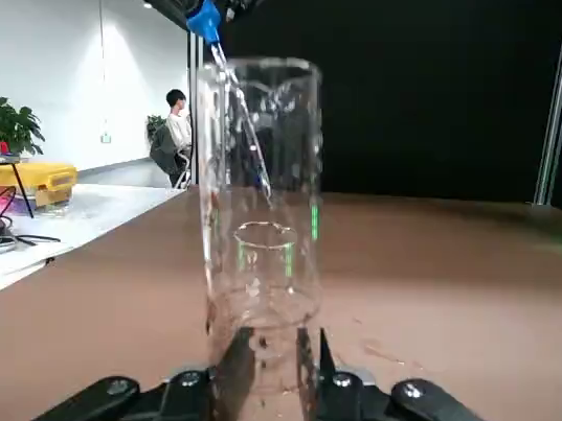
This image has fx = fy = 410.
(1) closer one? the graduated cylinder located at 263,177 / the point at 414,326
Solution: graduated cylinder located at 263,177
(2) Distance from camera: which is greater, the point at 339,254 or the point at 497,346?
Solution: point at 339,254
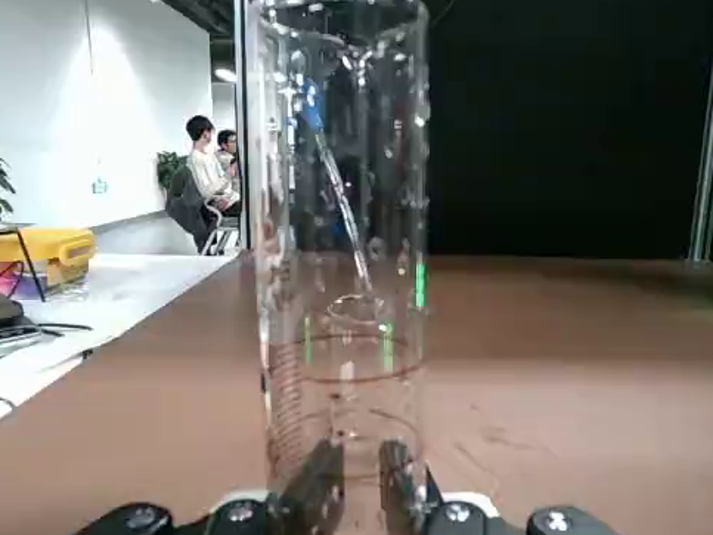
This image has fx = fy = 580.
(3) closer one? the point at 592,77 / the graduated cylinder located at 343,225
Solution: graduated cylinder located at 343,225
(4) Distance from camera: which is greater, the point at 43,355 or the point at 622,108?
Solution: point at 622,108
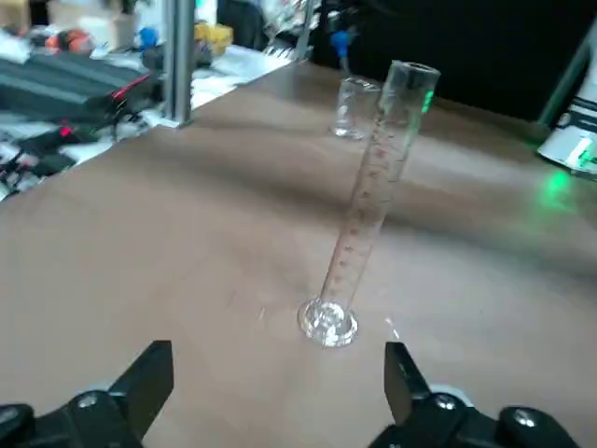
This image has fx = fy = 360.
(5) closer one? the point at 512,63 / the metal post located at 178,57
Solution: metal post located at 178,57
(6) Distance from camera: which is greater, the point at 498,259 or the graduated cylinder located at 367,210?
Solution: point at 498,259
